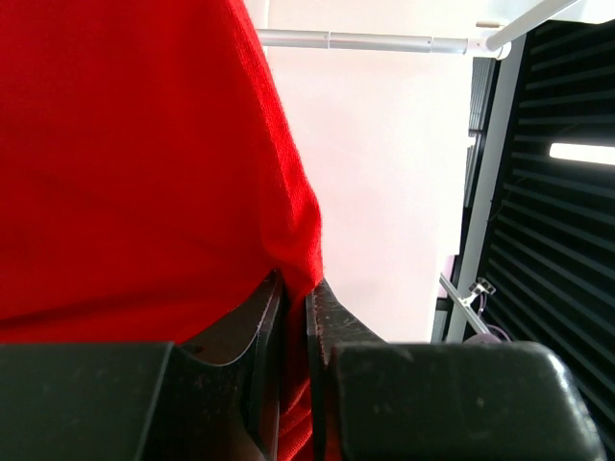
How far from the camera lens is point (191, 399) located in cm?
4.1

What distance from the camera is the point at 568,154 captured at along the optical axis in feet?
8.971

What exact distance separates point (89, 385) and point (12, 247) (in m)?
0.157

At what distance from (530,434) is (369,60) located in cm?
74.7

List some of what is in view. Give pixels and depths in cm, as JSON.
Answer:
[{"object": "t-shirt", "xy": [125, 163], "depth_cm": 14.6}]

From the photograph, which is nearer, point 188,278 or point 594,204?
point 188,278

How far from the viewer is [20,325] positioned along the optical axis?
0.154 meters

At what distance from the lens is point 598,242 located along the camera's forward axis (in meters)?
2.428

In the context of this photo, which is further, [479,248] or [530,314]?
[479,248]

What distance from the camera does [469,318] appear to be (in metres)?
1.478

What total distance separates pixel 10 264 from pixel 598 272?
9.934 feet

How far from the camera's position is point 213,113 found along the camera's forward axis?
139mm

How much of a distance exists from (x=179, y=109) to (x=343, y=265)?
0.682 meters

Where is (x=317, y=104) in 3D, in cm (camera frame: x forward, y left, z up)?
(71.3, -1.4, 25.0)

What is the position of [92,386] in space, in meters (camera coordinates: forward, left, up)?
(0.031, 0.018, -0.013)

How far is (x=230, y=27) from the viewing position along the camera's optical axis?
12.3 cm

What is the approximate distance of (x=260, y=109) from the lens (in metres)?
0.113

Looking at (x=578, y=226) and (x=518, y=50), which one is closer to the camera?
(x=578, y=226)
